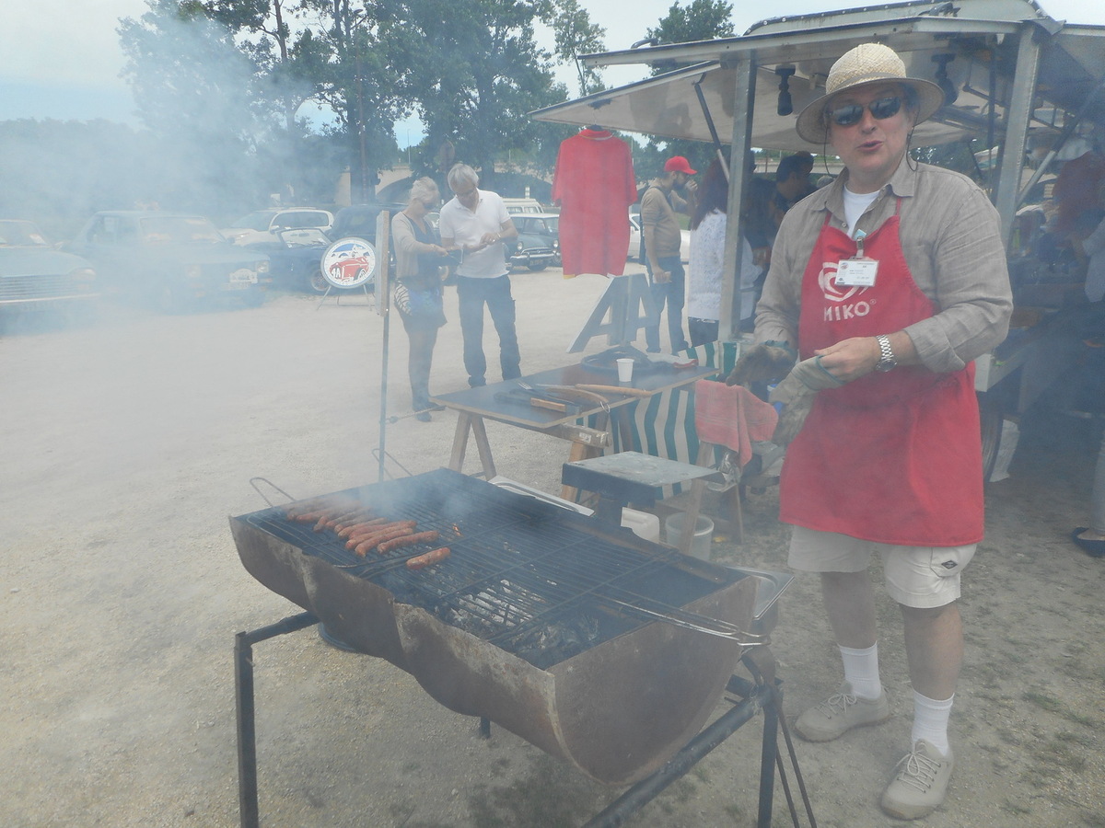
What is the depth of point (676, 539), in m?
3.607
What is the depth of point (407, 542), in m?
2.139
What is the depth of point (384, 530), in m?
2.164
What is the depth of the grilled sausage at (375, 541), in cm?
209.4
